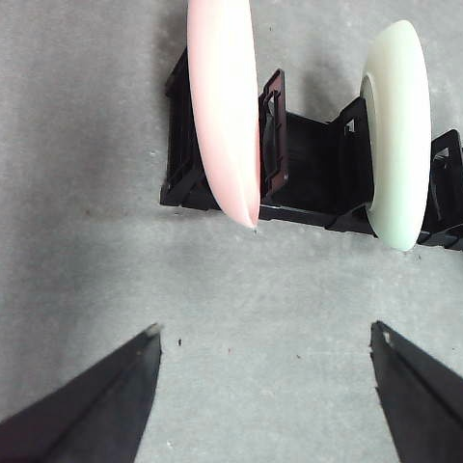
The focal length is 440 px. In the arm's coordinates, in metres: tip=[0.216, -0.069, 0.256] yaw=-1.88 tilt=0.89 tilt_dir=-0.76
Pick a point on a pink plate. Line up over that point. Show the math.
Pink plate: at (227, 105)
Where the gripper would land: (112, 391)
Gap right in the image ≈ 0.015 m
Gap up in the image ≈ 0.146 m
Image right, in the arm's axes = (cos(yaw), sin(yaw)) = (cos(-1.88), sin(-1.88)) = (-0.304, -0.953)
Image up, in the arm's axes = (-sin(yaw), cos(yaw)) = (0.953, -0.304)
Move = gap right * image right + gap up * image up = 0.015 * (-0.304, -0.953) + 0.146 * (0.953, -0.304) = (0.135, -0.059) m
Target = tip + move = (0.216, -0.069) + (0.135, -0.059) = (0.351, -0.128) m
Distance to move = sqrt(0.135^2 + (-0.059)^2) = 0.147 m
Lined up already (within 0.02 m)? 0.147 >= 0.02, so no
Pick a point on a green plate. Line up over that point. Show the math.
Green plate: at (396, 131)
Where the gripper would land: (112, 391)
Gap right in the image ≈ 0.149 m
Gap up in the image ≈ 0.174 m
Image right, in the arm's axes = (cos(yaw), sin(yaw)) = (cos(-1.88), sin(-1.88)) = (-0.304, -0.953)
Image up, in the arm's axes = (-sin(yaw), cos(yaw)) = (0.953, -0.304)
Move = gap right * image right + gap up * image up = 0.149 * (-0.304, -0.953) + 0.174 * (0.953, -0.304) = (0.121, -0.195) m
Target = tip + move = (0.216, -0.069) + (0.121, -0.195) = (0.337, -0.264) m
Distance to move = sqrt(0.121^2 + (-0.195)^2) = 0.229 m
Lined up already (within 0.02 m)? 0.229 >= 0.02, so no
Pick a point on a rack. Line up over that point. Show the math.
Rack: at (338, 182)
Where the gripper would land: (112, 391)
Gap right in the image ≈ 0.190 m
Gap up in the image ≈ 0.206 m
Image right, in the arm's axes = (cos(yaw), sin(yaw)) = (cos(-1.88), sin(-1.88)) = (-0.304, -0.953)
Image up, in the arm's axes = (-sin(yaw), cos(yaw)) = (0.953, -0.304)
Move = gap right * image right + gap up * image up = 0.190 * (-0.304, -0.953) + 0.206 * (0.953, -0.304) = (0.139, -0.244) m
Target = tip + move = (0.216, -0.069) + (0.139, -0.244) = (0.355, -0.313) m
Distance to move = sqrt(0.139^2 + (-0.244)^2) = 0.281 m
Lined up already (within 0.02 m)? 0.281 >= 0.02, so no
